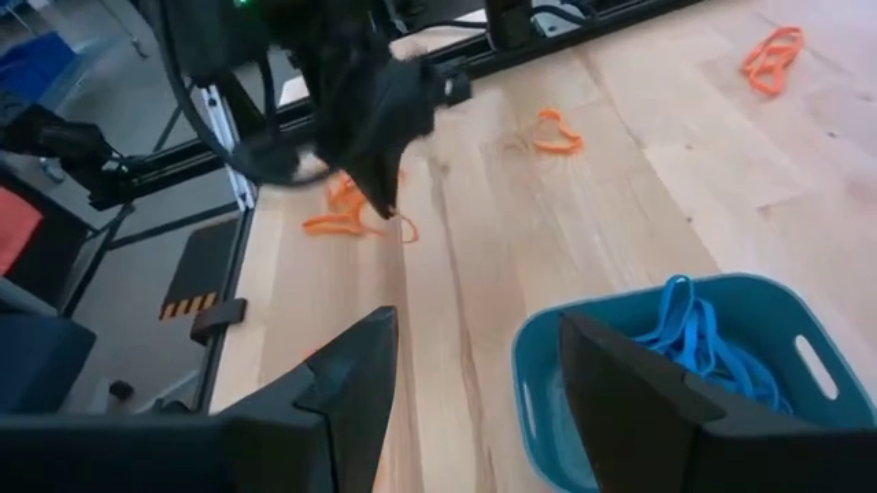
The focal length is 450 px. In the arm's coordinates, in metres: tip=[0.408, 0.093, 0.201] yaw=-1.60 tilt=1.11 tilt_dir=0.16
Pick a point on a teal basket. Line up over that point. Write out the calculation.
Teal basket: pixel (762, 312)
Going straight down, the gripper lands: below the image
Offset right in the image: about 0.121 m
Offset up in the image: about 0.080 m
Image right, in the arm's axes = (cos(yaw), sin(yaw)) = (cos(-1.60), sin(-1.60)) = (-0.029, -1.000)
Image up, in the arm's axes = (-sin(yaw), cos(yaw)) = (1.000, -0.029)
Move = offset right * image right + offset up * image up = 0.121 * (-0.029, -1.000) + 0.080 * (1.000, -0.029) = (0.076, -0.123) m
Goal = tip + move = (0.408, 0.093) + (0.076, -0.123) = (0.484, -0.030) m
Distance to move = sqrt(0.076^2 + (-0.123)^2) = 0.145 m
Lined up to begin with (within 0.02 m)? 0.145 >= 0.02, so no
